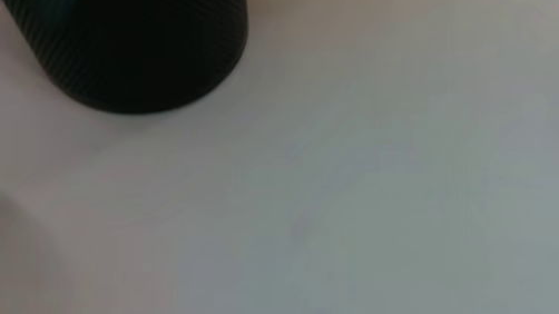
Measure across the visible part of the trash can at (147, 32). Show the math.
Actual size ≈ 7.0 cm
Edge pixels: (22, 32), (246, 32)
Apparent size = 246 - 22 = 224 px
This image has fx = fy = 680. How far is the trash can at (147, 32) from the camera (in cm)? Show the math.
Depth = focal length · actual size / apparent size = 680 · 7.0 / 224 = 21.2 cm
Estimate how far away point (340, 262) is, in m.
0.232
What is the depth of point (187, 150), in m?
0.241
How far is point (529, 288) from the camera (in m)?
0.235
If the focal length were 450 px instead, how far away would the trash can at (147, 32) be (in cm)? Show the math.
Depth = focal length · actual size / apparent size = 450 · 7.0 / 224 = 14.1 cm
